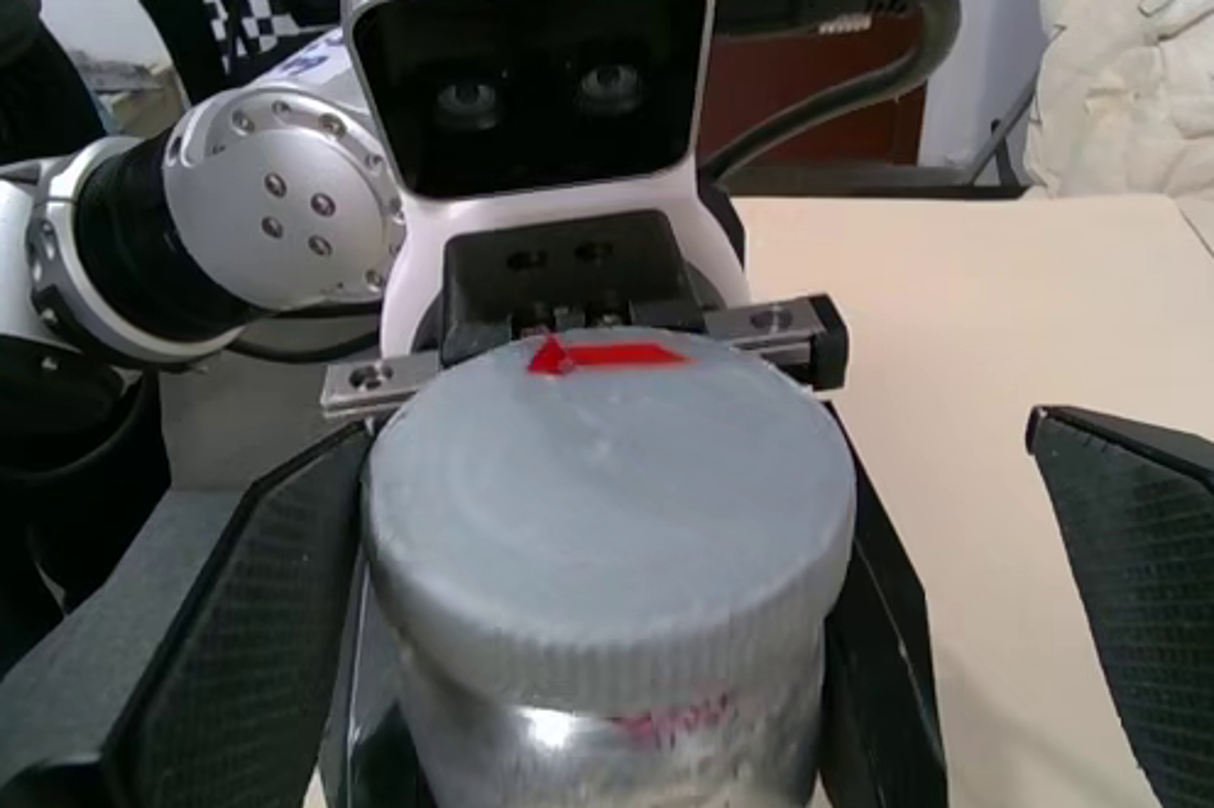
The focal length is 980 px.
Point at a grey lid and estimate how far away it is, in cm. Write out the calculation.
Position in the image: (598, 537)
Endpoints: (365, 520), (852, 520)
Apparent size = 852 − 365 = 487 px
Real size ≈ 4.3 cm
Distance from the camera = focal length × real size / apparent size = 980 × 4.3 / 487 = 8.7 cm
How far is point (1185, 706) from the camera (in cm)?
7.5
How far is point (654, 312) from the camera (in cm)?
13.9
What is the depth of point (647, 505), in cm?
8.4
